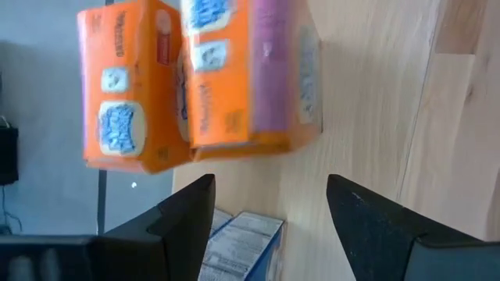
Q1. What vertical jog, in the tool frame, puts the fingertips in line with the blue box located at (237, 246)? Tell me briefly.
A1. Should be 6.5 cm down.

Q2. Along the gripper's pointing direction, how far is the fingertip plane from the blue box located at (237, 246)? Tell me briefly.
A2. Around 3.6 cm to go.

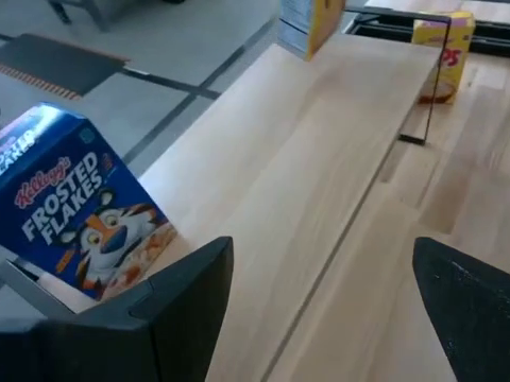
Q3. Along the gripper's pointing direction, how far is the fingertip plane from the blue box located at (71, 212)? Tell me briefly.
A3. Around 8.0 cm to go.

